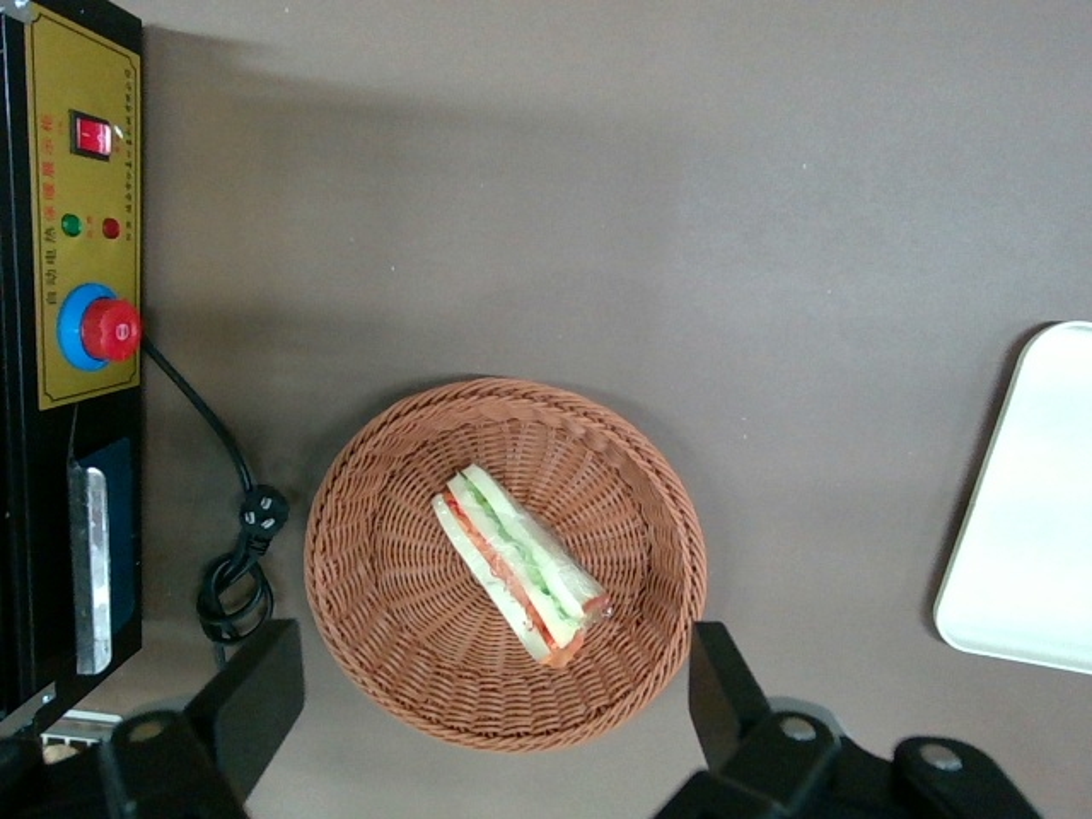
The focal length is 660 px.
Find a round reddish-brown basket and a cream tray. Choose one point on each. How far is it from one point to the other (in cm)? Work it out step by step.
Round reddish-brown basket: pixel (367, 512), depth ≈ 51.0 cm
Cream tray: pixel (1033, 512), depth ≈ 50.3 cm
Offset in the image plane ≈ 51.0 cm
Depth offset = 51.0 - 50.3 = 0.7 cm
Distance = sqrt(offset in the image plane^2 + depth offset^2) = sqrt(51.0^2 + 0.7^2) = 51.0 cm
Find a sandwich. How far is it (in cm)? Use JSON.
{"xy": [517, 563], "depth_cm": 43.2}
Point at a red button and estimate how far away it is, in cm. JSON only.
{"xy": [86, 325], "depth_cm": 42.8}
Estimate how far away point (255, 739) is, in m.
0.12
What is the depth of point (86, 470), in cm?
44.3
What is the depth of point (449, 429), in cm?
49.7
